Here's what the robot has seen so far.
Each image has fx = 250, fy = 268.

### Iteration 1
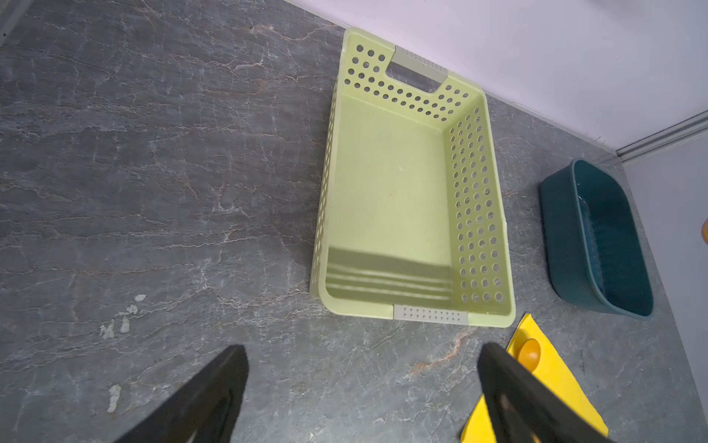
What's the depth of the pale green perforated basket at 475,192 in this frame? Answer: 330 mm
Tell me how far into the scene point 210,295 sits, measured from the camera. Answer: 233 mm
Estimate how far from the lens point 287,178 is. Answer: 295 mm

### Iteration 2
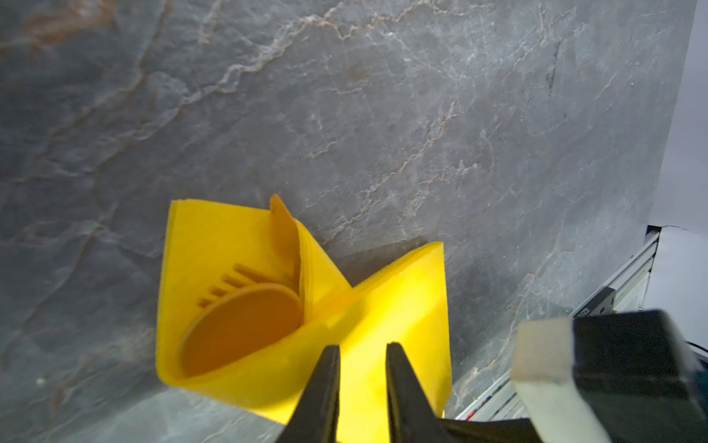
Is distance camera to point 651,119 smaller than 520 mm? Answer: yes
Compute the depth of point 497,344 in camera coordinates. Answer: 221 mm
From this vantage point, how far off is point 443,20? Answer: 126 mm
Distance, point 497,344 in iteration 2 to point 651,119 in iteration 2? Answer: 344 mm
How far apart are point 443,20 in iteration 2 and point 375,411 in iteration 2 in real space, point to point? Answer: 194 mm

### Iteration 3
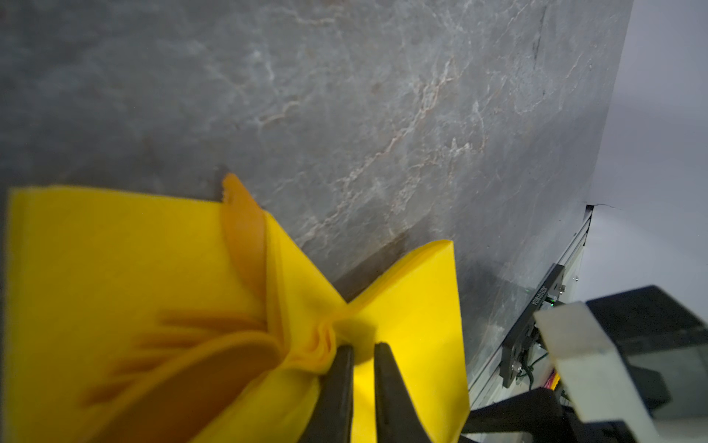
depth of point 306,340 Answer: 81 mm
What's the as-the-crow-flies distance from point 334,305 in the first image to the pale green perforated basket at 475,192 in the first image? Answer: 241 mm

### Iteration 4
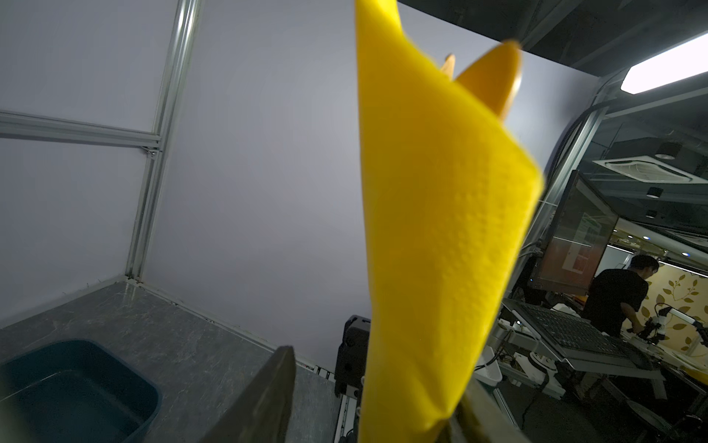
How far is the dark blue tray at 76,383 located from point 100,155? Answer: 454 mm
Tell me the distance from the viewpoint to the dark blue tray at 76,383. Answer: 459 mm
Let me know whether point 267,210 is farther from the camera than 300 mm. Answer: yes

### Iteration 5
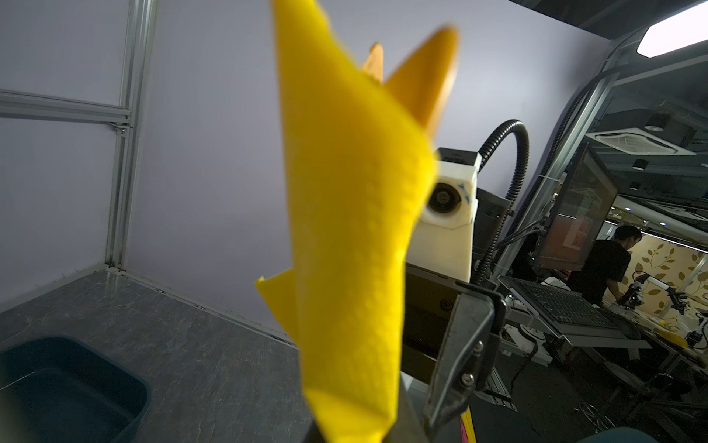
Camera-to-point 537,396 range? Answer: 2010 mm
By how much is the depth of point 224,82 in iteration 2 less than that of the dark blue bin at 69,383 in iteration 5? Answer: 348 mm
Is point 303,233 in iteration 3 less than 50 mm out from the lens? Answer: no

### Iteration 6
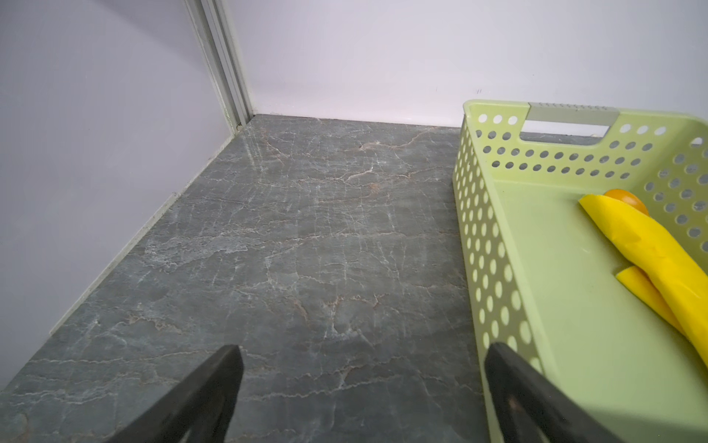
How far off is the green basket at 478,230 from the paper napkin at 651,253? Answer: 145 mm
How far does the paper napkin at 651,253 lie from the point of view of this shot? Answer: 193 mm
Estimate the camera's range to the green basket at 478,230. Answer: 175 mm
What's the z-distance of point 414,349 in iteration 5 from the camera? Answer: 175 mm
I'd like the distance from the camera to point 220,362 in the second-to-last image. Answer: 573 mm
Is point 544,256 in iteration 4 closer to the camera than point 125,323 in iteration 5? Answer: yes
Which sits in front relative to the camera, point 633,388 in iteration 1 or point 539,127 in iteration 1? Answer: point 633,388 in iteration 1
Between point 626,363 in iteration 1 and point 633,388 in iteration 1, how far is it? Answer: 35 mm
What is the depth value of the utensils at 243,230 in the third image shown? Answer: 66 mm
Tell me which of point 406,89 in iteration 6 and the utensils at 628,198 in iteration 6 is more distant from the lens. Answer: point 406,89 in iteration 6
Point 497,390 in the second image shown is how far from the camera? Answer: 239 mm
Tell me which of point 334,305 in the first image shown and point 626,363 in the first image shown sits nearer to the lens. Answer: point 334,305 in the first image shown
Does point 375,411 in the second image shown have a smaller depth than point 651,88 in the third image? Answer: yes
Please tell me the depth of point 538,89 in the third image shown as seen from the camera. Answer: 182 mm
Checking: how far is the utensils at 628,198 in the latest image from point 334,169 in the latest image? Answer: 299 mm
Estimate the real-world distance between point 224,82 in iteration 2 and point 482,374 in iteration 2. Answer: 266 mm
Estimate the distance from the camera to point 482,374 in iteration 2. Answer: 218 mm
